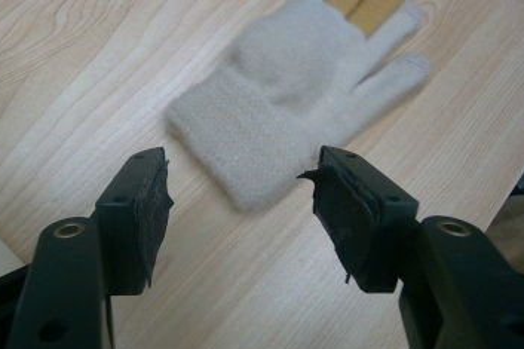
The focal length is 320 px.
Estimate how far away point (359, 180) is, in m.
0.086
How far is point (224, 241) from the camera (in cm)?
17.2
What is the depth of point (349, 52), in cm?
20.1
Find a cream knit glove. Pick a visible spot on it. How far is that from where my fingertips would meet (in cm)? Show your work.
Where the fingertips would meet: at (250, 196), depth ≈ 11.2 cm
Cream knit glove: at (278, 112), depth ≈ 17.9 cm
Ahead = object depth - fingertip depth = 17.9 - 11.2 = 6.7 cm
Right of the fingertips ≈ 2.2 cm
Down from the fingertips ≈ -4.3 cm
Total distance = sqrt(ahead^2 + right^2 + down^2) = sqrt(6.7^2 + 2.2^2 + (-4.3)^2) = 8.3 cm
